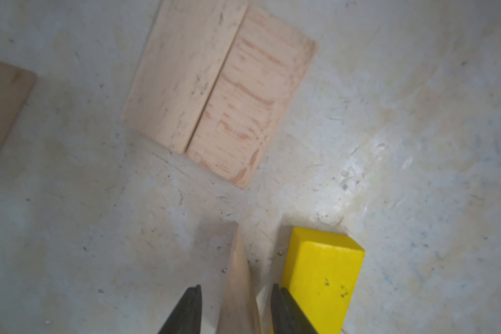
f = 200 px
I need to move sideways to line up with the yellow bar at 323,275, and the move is 4.1 centimetres to the right.
